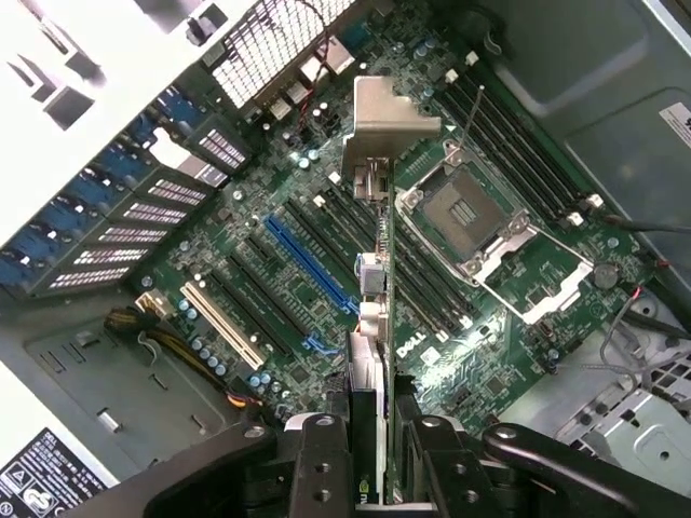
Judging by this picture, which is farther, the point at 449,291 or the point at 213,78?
the point at 449,291

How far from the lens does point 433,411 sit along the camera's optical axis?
0.341m

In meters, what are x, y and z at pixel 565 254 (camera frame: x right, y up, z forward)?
(0.176, 0.008, 0.337)

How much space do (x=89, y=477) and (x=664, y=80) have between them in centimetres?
34.7

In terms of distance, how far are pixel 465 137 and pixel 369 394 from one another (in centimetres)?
26.0

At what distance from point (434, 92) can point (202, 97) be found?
0.608ft

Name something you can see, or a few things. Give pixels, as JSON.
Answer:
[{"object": "computer case wall", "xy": [113, 77]}]

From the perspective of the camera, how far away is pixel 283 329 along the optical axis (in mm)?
339

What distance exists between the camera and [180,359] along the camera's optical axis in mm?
327

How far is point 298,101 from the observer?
0.316 meters

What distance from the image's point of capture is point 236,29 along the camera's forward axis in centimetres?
20.1

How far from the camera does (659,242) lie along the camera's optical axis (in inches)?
12.65

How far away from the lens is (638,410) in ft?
0.855

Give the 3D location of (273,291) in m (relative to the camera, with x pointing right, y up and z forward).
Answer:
(-0.056, -0.022, 0.335)

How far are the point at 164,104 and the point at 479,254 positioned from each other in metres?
0.244

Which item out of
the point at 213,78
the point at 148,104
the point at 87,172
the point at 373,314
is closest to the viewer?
the point at 373,314

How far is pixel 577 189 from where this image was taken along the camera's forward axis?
33.0cm

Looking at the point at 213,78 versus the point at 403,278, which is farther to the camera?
the point at 403,278
